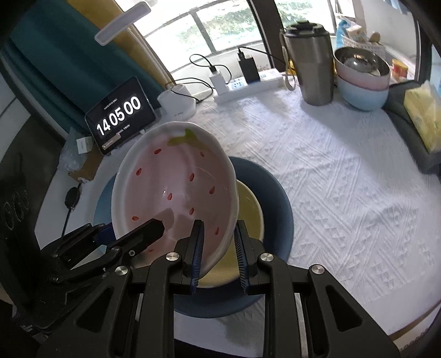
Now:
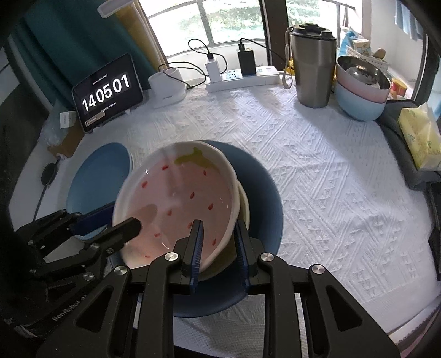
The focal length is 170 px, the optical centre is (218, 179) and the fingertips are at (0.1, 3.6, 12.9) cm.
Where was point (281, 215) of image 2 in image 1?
[291, 220]
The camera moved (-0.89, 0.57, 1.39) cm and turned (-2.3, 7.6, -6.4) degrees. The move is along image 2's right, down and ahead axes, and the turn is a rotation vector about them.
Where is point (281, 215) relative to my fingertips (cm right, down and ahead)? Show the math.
In image 1: (291, 220)
Lens distortion: too large to triangulate
Depth ≈ 11.7 cm
Right of the camera ≈ 4.6 cm
Down from the camera ≈ 2.6 cm
Offset = (right, down, depth) - fingertips = (4.6, 2.6, 11.7) - (0.1, 3.6, 12.9) = (4.5, -1.0, -1.2) cm
Would closing now pinch that exact spot? maybe
